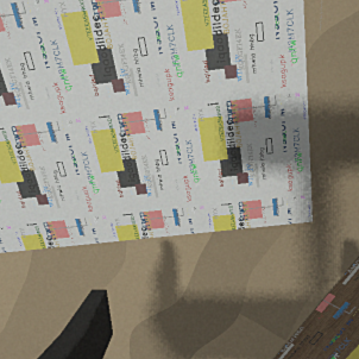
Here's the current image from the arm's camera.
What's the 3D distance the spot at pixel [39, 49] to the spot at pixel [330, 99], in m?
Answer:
0.129 m.
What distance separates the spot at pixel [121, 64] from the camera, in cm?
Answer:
17.8 cm.
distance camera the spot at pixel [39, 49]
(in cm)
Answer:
18.0 cm.
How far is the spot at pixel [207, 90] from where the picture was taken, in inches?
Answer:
7.0 in.
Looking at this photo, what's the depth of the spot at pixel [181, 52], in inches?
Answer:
6.8 in.
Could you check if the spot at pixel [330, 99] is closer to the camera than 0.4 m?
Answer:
Yes.
